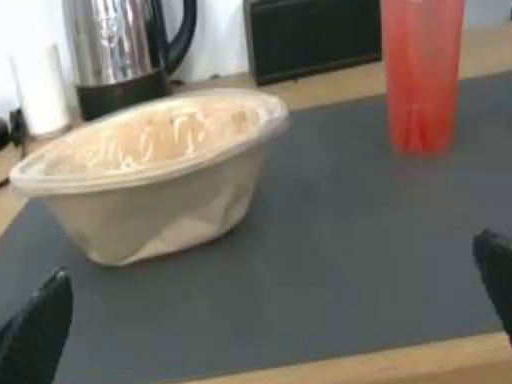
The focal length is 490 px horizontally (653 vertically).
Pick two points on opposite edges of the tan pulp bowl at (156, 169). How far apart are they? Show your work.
Actual size ≈ 12.9 cm
Edge pixels: (136, 106), (183, 248)
Apparent size = √((183 - 136)² + (248 - 106)²) = 150 px
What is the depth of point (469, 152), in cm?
43.5
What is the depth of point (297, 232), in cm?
36.7
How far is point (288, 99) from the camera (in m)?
0.671
